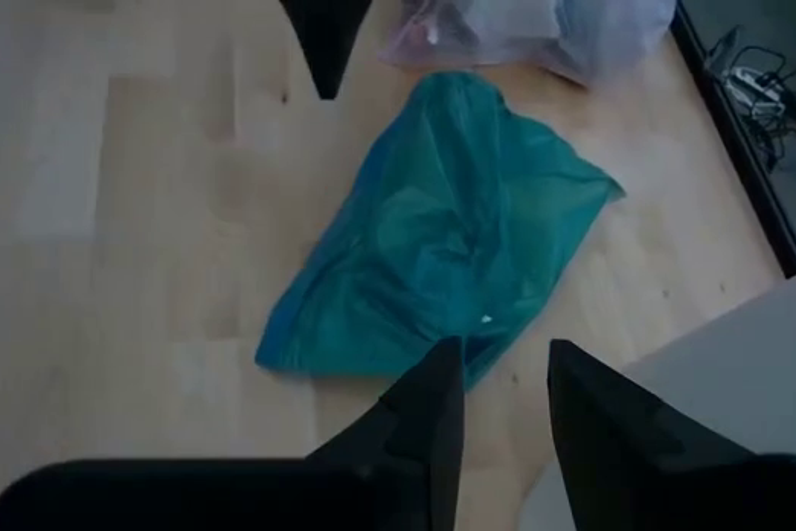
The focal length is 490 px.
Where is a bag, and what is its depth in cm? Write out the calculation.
Position in the image: (580, 37)
Edge pixels: (389, 42), (656, 42)
Span in the image = 656 - 389 = 267 px
Physical span ~ 28.4 cm
Distance = focal length * physical span / span in the image = 490 * 28.4 / 267 = 52.1 cm
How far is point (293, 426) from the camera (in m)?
0.327
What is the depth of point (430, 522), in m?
0.065
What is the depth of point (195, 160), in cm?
37.8
